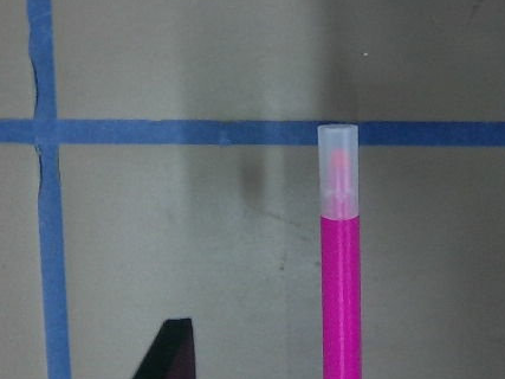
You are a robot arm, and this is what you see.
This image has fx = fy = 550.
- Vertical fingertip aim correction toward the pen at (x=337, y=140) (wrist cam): up
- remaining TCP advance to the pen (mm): 50
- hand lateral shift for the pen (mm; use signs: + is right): -5
